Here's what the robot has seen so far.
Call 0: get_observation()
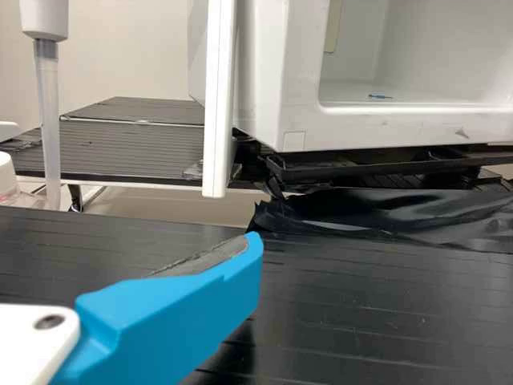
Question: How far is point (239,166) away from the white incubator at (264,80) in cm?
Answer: 11.8

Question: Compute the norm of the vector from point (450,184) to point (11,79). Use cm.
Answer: 121.6

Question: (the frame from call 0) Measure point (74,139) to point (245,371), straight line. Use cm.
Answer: 44.7

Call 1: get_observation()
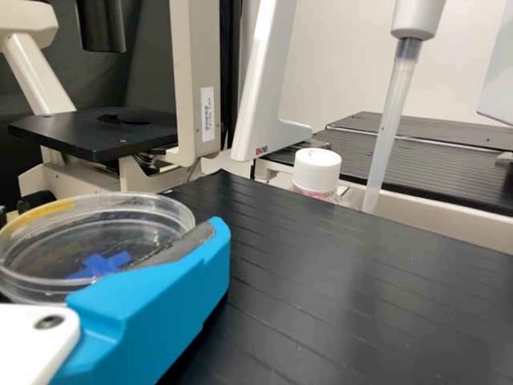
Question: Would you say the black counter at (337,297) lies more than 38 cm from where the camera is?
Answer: no

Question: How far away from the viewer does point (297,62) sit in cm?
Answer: 125.6

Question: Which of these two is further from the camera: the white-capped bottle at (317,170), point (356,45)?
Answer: point (356,45)

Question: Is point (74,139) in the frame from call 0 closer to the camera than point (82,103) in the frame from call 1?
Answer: yes

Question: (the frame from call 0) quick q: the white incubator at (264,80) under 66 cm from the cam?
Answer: yes

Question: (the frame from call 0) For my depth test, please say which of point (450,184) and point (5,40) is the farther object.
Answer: point (5,40)

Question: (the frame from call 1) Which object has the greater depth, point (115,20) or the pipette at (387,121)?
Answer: point (115,20)

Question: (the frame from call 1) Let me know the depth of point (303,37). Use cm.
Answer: 121.9

